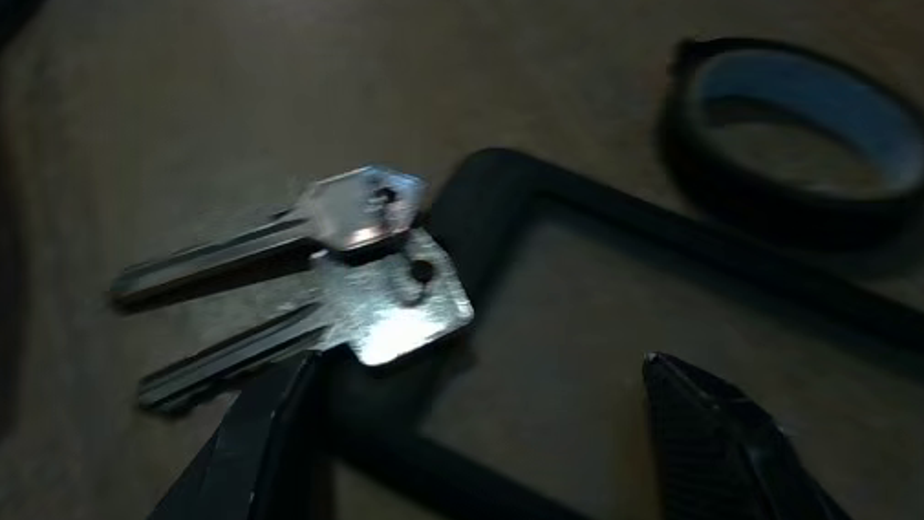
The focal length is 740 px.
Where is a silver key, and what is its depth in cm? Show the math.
Pixel: (355, 209)
Edge pixels: (112, 284), (421, 193)
Size in the image = sqrt((421 - 112)^2 + (284 - 193)^2) = 322 px
Actual size: about 5.1 cm
Distance = focal length * actual size / size in the image = 740 * 5.1 / 322 = 11.7 cm
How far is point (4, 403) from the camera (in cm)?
10.4
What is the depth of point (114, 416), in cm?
10.4
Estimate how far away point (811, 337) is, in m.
0.120
